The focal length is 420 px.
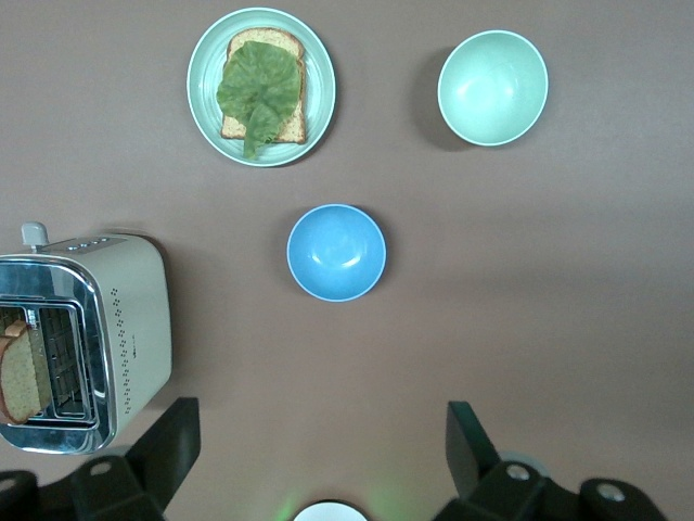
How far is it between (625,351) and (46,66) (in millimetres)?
943

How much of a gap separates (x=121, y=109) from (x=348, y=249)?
37.8cm

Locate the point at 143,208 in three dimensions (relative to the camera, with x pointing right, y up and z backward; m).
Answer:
(-0.308, 0.084, -0.623)

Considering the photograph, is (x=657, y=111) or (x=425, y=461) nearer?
(x=657, y=111)

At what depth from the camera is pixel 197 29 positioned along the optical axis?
1.853 ft

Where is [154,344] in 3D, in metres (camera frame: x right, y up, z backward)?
(-0.278, -0.112, -0.593)

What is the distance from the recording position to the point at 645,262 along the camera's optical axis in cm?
61.0

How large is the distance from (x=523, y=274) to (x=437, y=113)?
0.265 m

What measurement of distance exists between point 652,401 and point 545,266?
0.286 meters

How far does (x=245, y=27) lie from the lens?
55.0 centimetres

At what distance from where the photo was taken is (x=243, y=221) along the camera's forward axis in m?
0.623

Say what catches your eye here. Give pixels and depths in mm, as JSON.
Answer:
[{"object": "blue bowl", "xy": [336, 252], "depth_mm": 611}]

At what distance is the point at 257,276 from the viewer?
25.23 inches

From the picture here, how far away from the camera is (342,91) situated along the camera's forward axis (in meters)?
0.576

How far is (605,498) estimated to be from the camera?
0.309ft

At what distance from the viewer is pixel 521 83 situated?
543 mm

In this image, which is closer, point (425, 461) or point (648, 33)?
point (648, 33)
